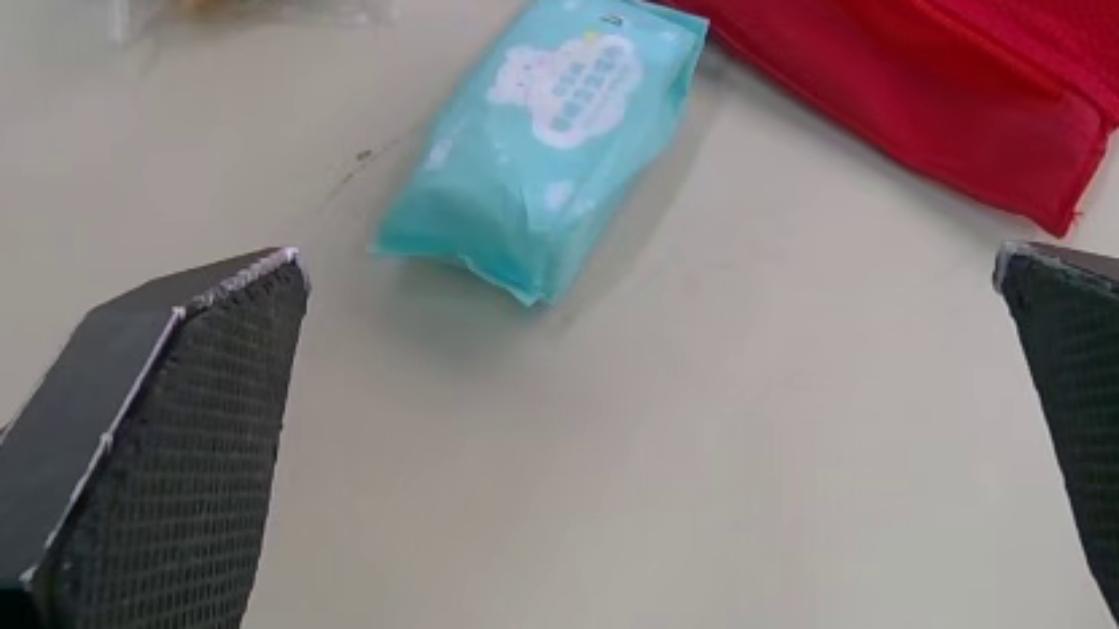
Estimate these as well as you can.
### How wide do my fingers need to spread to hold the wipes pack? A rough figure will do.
approx. 5cm

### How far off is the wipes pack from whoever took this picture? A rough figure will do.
approx. 25cm

